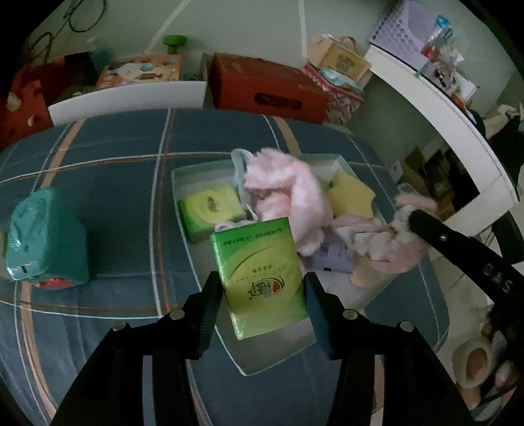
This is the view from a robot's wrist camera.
**The white board at x=128, y=98 would fall on which page of a book spread, right or left, if the image is printed as-is?**
left

**If you kept only the pixel columns with index above width / 2, would the part of the white board at x=128, y=98 still be visible?**
no

